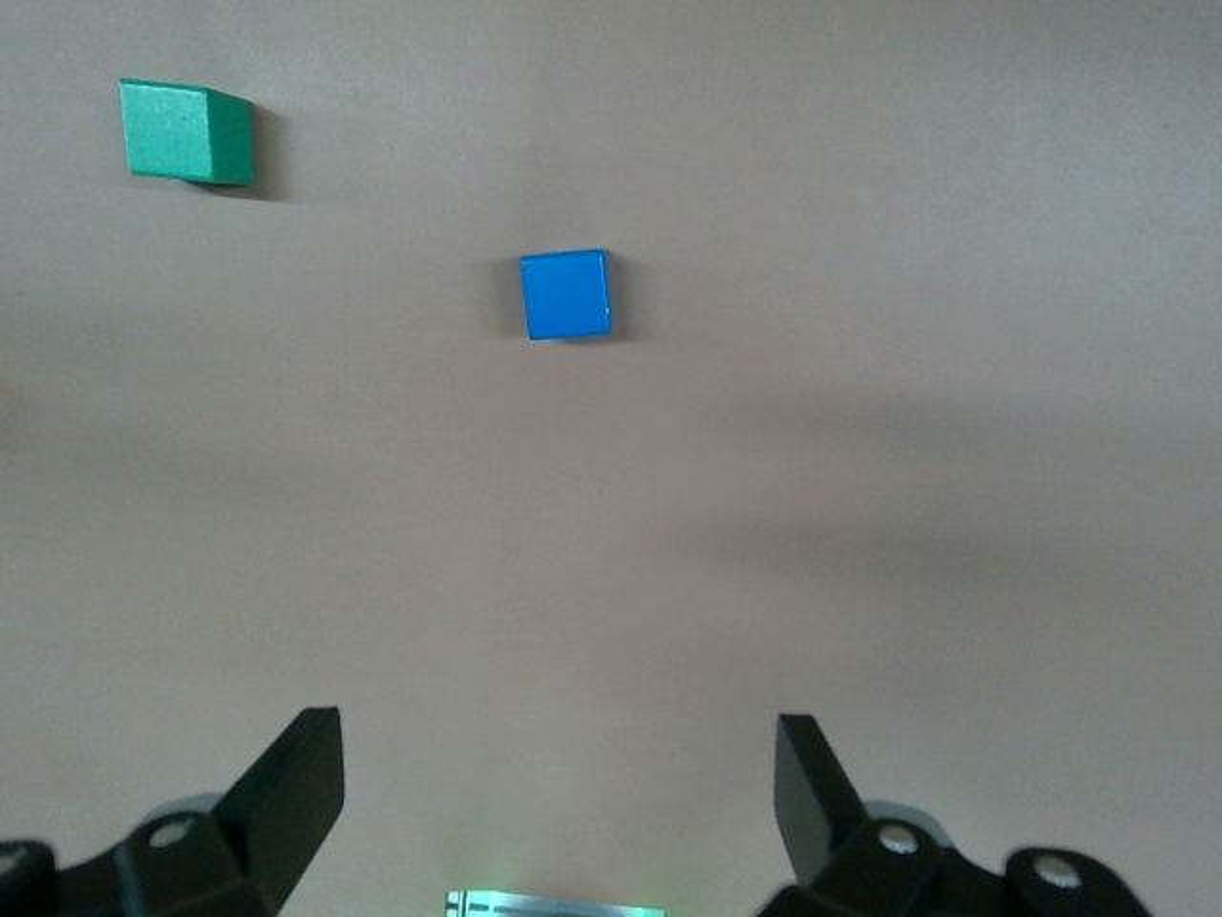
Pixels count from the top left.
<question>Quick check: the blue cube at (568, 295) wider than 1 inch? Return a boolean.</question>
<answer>true</answer>
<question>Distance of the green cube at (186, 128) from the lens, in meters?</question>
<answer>Around 0.409 meters.</answer>
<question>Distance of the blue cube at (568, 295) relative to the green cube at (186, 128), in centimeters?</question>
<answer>23.1 centimeters</answer>
